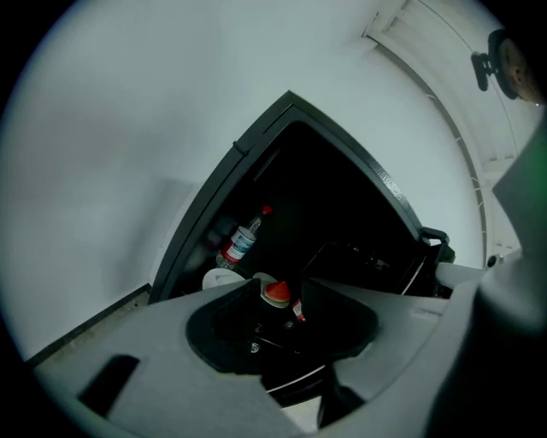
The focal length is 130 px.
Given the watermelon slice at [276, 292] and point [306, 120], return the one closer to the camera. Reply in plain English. Between the watermelon slice at [276, 292] and point [306, 120], the lens is nearest to point [306, 120].
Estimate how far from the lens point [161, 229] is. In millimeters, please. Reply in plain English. The depth of point [161, 229] is 459 millimeters.
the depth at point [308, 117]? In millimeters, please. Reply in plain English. Point [308, 117] is at a depth of 134 millimeters.
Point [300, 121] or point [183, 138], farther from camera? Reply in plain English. Ranking point [300, 121] and point [183, 138] by depth, the farther comes out as point [183, 138].
